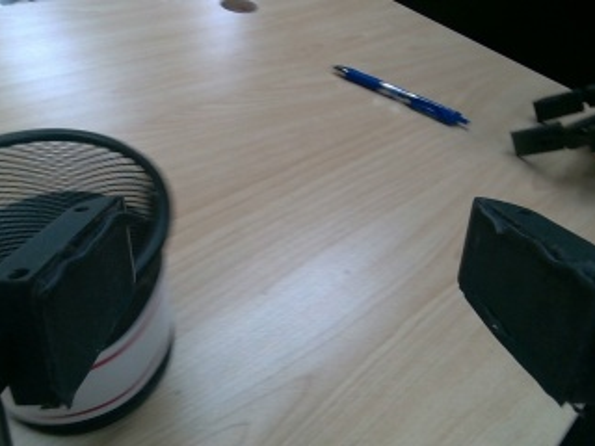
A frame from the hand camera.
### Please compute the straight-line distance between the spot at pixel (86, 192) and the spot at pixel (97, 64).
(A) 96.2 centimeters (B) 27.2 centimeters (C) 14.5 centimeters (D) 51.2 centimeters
B

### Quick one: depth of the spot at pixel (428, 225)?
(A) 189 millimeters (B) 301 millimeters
B

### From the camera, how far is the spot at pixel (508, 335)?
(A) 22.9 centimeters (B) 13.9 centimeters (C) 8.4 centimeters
C

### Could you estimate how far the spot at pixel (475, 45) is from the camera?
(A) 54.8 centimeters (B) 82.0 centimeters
A

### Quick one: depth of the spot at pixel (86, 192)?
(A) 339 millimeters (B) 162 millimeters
B

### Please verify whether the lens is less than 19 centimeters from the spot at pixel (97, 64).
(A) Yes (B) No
B

